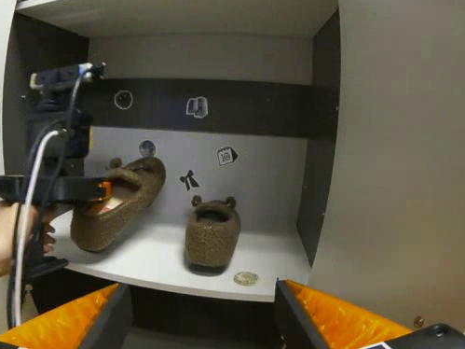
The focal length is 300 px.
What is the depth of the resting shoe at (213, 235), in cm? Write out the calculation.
Actual size ≈ 8.2 cm
Edges: (184, 235), (239, 235)
Size in pixels = 239 - 184 = 55 px
Distance = focal length * actual size / size in pixels = 300 * 8.2 / 55 = 44.7 cm
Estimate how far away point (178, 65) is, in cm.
61.1
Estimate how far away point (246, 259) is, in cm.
46.0
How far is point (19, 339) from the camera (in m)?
0.077
